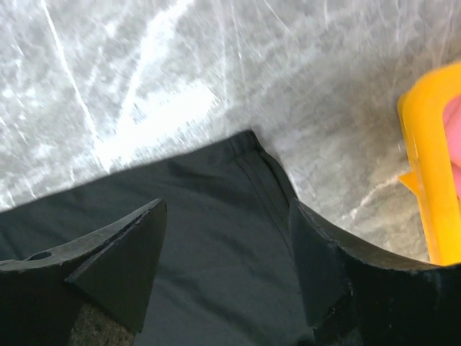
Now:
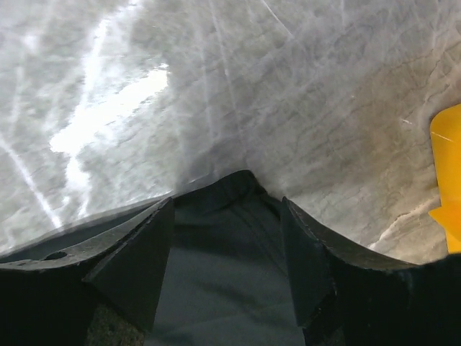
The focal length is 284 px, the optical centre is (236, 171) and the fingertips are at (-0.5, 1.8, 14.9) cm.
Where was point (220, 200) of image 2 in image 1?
[228, 154]
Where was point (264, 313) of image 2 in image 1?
[260, 266]
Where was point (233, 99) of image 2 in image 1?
[243, 75]
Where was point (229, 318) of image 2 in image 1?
[230, 268]
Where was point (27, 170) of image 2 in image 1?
[93, 122]
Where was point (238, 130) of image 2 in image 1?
[246, 99]
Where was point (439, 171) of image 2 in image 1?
[407, 145]
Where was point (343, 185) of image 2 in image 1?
[328, 152]
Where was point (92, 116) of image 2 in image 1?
[143, 83]
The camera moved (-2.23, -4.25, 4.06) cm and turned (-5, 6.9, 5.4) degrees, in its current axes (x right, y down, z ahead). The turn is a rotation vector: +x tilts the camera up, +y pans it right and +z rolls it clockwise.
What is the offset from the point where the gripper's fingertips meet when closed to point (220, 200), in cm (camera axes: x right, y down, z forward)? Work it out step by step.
Match in image 1: (228, 154)
Lens distortion: small
With the camera's turn undone = (228, 154) rotated by (5, -6.9, -5.4) degrees = (190, 131)
Disparity in y = 131 - 200 = -69 px
Pixels from centre = 131 - 171 = -40 px
Depth = (focal length × move down - pixels from centre × move ahead) / disparity = (284 × (-4.25) - (-40) × 4.06) / (-69) = (-1207 - (-162.4)) / (-69) = -1044.6 / (-69) = 15.1 cm
Right of the camera = (x - centre x) × depth / focal length = (220 - 236) × 15.1 / 284 = -0.9 cm
Down from the camera = (y - centre y) × depth / focal length = (200 - 171) × 15.1 / 284 = 1.5 cm
From the fingertips = (right, down, depth) - fingertips = (-0.9, 1.5, 15.1) - (-0.5, 1.8, 14.9) = (-0.4, -0.3, 0.2) cm
Is that point where the fingertips would close? yes
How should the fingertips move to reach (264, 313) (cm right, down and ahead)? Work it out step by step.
Match in image 1: (260, 266)
Lens distortion: small
With the camera's turn undone = (260, 266) rotated by (5, -6.9, -5.4) degrees = (233, 238)
Disparity in y = 238 - 313 = -75 px
Pixels from centre = 238 - 171 = 67 px
Depth = (focal length × move down - pixels from centre × move ahead) / disparity = (284 × (-4.25) - 67 × 4.06) / (-75) = (-1207 - 272.02) / (-75) = -1479.02 / (-75) = 19.7 cm
Right of the camera = (x - centre x) × depth / focal length = (264 - 236) × 19.7 / 284 = 1.9 cm
Down from the camera = (y - centre y) × depth / focal length = (313 - 171) × 19.7 / 284 = 9.8 cm
From the fingertips = (right, down, depth) - fingertips = (1.9, 9.8, 19.7) - (-0.5, 1.8, 14.9) = (2.4, 8.0, 4.8) cm
Is that point where the fingertips would close? no
